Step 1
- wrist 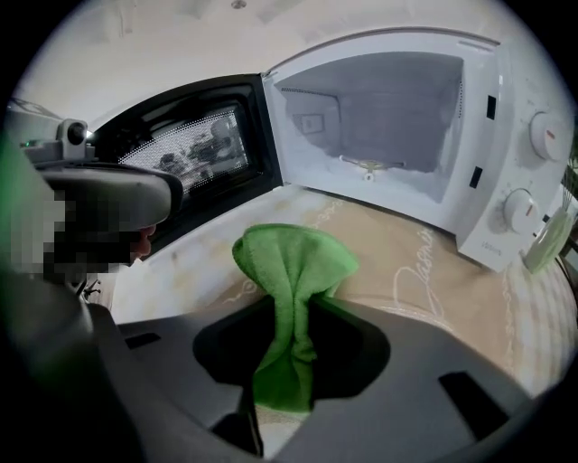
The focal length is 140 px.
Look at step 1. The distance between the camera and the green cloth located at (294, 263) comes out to 4 in.
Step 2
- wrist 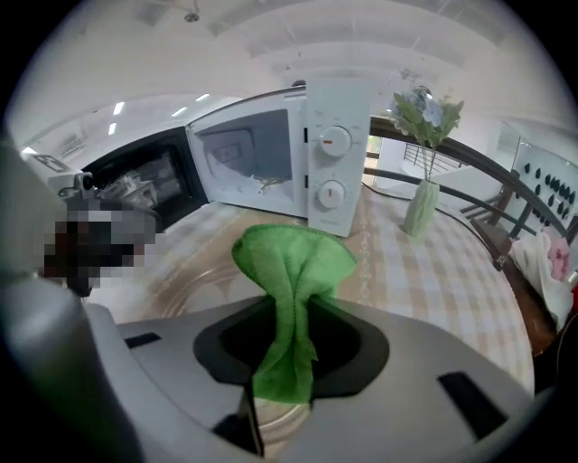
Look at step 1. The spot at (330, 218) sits 8 in from the camera.
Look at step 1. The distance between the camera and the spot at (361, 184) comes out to 8 in.
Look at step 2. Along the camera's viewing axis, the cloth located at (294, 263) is 4 in out.
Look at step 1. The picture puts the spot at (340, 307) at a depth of 3 in.
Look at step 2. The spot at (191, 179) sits 13 in from the camera.
